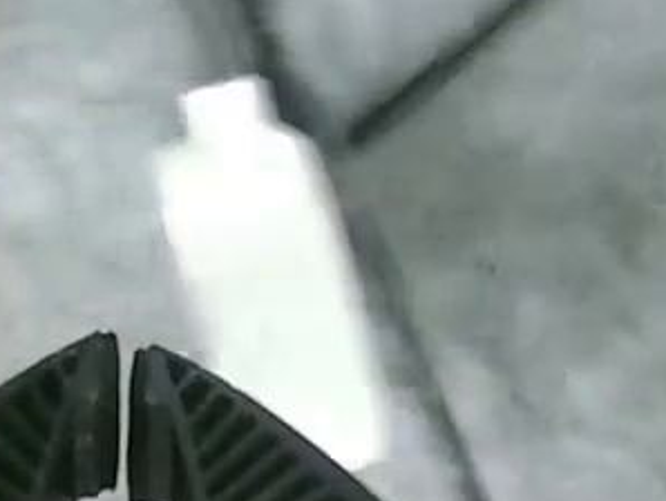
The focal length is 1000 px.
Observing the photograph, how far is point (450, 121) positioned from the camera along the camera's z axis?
0.509 feet

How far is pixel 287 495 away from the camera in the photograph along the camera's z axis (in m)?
0.102

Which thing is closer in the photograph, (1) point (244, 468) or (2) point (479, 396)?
(1) point (244, 468)

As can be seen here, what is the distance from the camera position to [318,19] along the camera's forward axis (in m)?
0.148

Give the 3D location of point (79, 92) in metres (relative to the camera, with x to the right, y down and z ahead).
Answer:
(-0.038, -0.024, 0.147)

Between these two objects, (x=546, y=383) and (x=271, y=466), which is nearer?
(x=271, y=466)

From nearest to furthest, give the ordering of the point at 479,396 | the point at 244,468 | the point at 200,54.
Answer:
the point at 244,468, the point at 200,54, the point at 479,396

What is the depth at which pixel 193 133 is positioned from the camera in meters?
0.151

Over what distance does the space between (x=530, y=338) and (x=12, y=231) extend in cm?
8.5

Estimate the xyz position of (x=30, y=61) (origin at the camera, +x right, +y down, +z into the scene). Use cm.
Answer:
(-4.5, -2.8, 14.4)

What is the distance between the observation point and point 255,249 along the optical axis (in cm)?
15.8

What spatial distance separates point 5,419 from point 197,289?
5.7cm

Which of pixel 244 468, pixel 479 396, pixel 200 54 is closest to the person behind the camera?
pixel 244 468

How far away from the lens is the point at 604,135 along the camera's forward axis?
0.520 ft

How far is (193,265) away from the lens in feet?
0.518

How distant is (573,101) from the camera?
0.156 m

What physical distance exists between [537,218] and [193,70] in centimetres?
5.8

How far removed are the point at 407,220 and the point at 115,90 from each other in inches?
1.95

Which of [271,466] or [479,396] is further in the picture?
[479,396]

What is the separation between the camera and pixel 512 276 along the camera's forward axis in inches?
6.48

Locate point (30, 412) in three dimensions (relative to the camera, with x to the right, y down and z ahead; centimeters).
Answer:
(-3.3, 1.8, 10.8)

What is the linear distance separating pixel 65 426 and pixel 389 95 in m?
0.073

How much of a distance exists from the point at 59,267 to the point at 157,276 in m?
0.016
